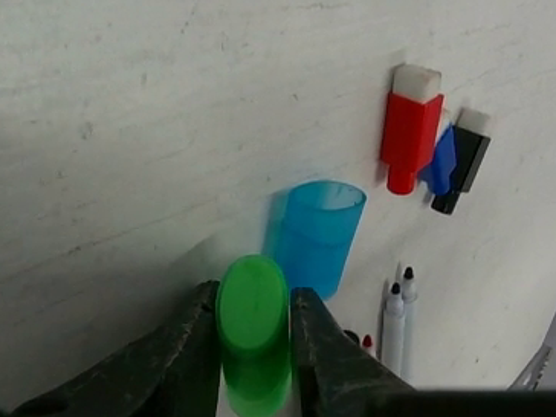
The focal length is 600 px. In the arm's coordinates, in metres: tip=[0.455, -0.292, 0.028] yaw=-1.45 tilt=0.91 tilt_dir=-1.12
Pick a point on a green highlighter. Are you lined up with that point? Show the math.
Green highlighter: at (252, 294)
Spot straight below the gripper: (226, 282)
Error right in the picture ≈ -0.009 m (measured parallel to the ground, though from here the point appears right of the landing spot)
Error up in the picture ≈ 0.012 m
Picture right, in the arm's axes = (cos(yaw), sin(yaw)) = (cos(-1.45), sin(-1.45)) = (0.121, -0.993)
Picture up, in the arm's axes = (-sin(yaw), cos(yaw)) = (0.993, 0.121)
Move = error right × picture right + error up × picture up = -0.009 × (0.121, -0.993) + 0.012 × (0.993, 0.121) = (0.011, 0.010) m
Goal = tip + move = (0.455, -0.292) + (0.011, 0.010) = (0.466, -0.282) m
Distance to move = √(0.011² + 0.010²) = 0.015 m
Lined up (within 0.02 m)? 0.015 < 0.02, so yes
